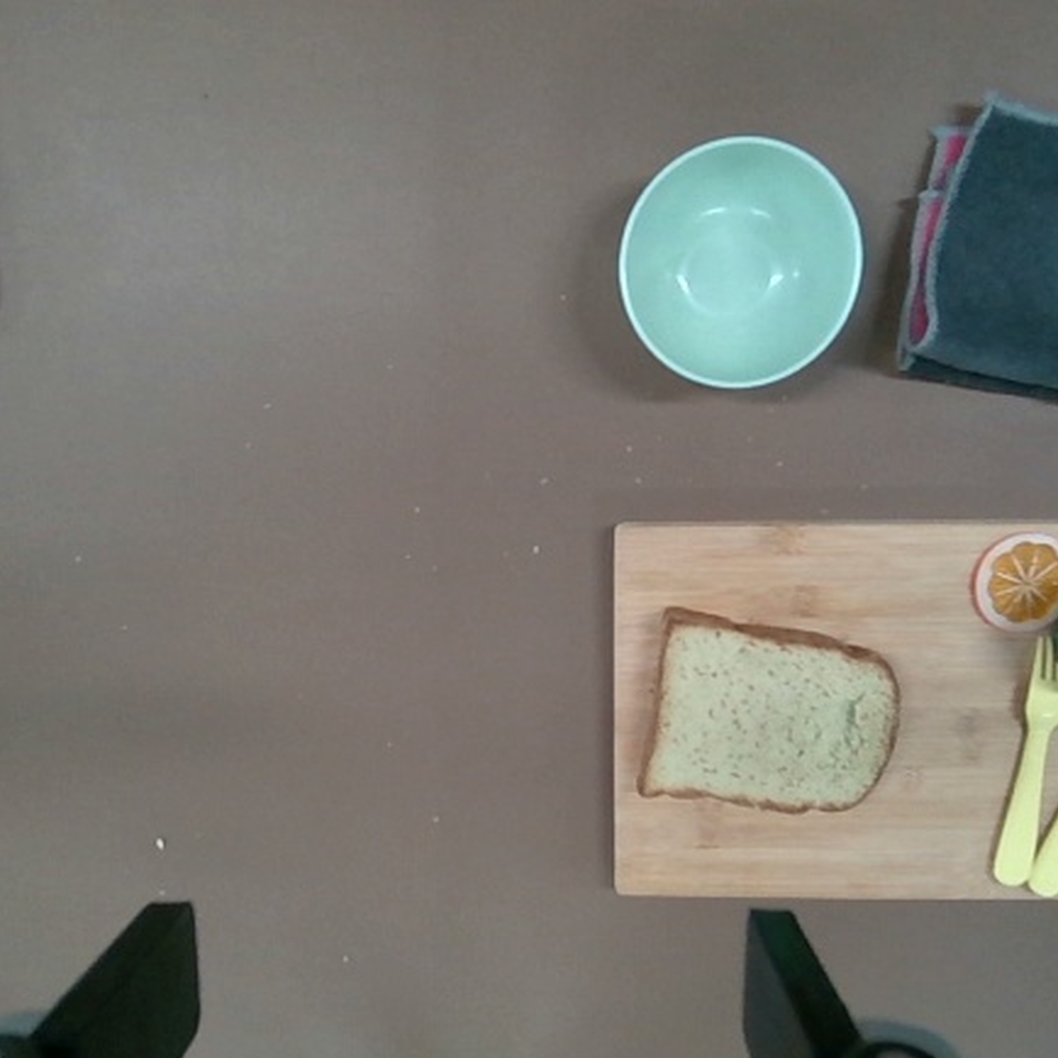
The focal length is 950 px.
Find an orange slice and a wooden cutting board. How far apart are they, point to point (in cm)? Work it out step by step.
Orange slice: at (1027, 574), depth ~ 52.9 cm
Wooden cutting board: at (886, 586), depth ~ 54.1 cm
Gap in the image plane ~ 7.6 cm
Depth gap = 54.1 - 52.9 = 1.2 cm
Distance = sqrt(gap in the image plane**2 + depth gap**2) = sqrt(7.6**2 + 1.2**2) = 7.7 cm
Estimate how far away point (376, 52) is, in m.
0.50
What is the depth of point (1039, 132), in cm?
47.9
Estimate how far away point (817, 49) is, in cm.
48.9
